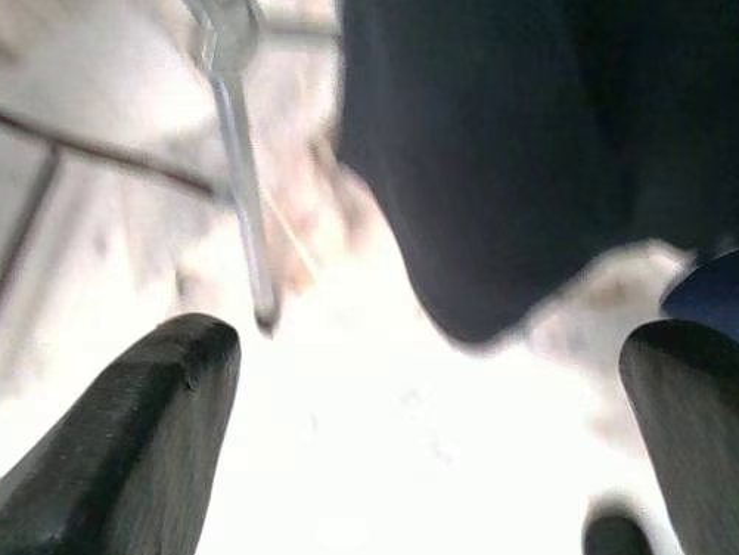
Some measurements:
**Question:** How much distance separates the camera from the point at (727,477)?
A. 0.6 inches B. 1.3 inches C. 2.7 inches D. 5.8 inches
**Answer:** C

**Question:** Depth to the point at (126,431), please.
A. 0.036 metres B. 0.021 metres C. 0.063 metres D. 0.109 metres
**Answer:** C

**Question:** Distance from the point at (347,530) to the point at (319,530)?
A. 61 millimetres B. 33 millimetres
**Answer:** B

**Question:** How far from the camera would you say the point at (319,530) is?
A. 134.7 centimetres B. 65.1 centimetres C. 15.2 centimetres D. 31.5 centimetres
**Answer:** B

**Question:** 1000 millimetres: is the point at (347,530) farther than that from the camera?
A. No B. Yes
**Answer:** A

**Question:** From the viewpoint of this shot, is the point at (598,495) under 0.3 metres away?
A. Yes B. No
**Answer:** B

